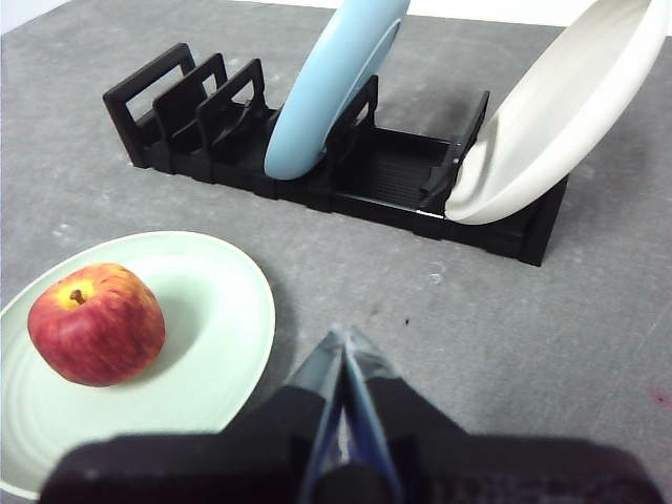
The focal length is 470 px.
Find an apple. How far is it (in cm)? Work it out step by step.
Location: (97, 328)
Endpoints: (68, 277), (128, 377)
Size in pixels = √((128 - 68)² + (377 - 277)²) = 117 px
Actual size ≈ 7.1 cm
Depth = focal length × actual size / size in pixels = 470 × 7.1 / 117 = 28.5 cm
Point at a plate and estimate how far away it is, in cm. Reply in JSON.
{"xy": [211, 289], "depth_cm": 35.7}
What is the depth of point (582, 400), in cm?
28.7
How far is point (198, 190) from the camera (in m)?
0.45
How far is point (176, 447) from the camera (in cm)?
5.5
